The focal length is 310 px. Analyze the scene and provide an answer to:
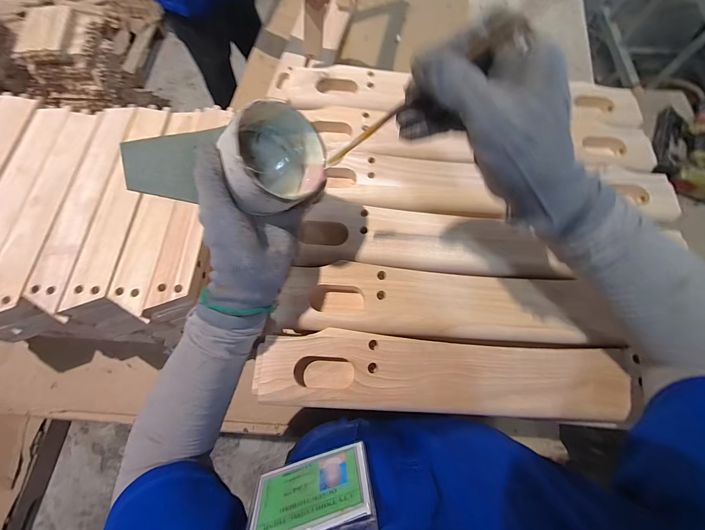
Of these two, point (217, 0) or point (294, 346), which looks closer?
point (294, 346)

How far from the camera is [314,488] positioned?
0.246 metres

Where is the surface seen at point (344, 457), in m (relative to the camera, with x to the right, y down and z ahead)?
(-0.007, 0.167, 0.264)

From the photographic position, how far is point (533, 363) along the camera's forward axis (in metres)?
0.307

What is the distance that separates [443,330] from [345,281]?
11.5cm

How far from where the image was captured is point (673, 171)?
0.570 metres

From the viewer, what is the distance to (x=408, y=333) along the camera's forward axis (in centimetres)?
31.7

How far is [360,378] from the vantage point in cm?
29.7

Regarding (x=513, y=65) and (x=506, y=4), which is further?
(x=506, y=4)

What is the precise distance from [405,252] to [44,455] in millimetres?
1608

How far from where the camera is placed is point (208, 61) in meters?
1.055

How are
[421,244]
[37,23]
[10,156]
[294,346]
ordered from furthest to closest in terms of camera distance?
1. [37,23]
2. [10,156]
3. [421,244]
4. [294,346]

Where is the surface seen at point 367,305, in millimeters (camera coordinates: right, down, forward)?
(16, 43, 326)

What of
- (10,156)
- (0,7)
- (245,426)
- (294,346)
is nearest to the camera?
(294,346)

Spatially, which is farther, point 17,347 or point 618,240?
point 17,347

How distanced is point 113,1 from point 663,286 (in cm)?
260.7

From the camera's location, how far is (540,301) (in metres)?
0.329

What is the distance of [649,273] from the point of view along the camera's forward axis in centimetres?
20.8

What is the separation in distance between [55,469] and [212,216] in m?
1.607

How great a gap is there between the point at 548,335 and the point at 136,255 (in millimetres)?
466

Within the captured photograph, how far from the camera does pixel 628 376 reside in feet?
0.993

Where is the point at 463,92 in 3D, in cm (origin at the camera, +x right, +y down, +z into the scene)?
(6.4, -9.9, 17.6)

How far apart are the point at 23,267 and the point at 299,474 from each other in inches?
15.08
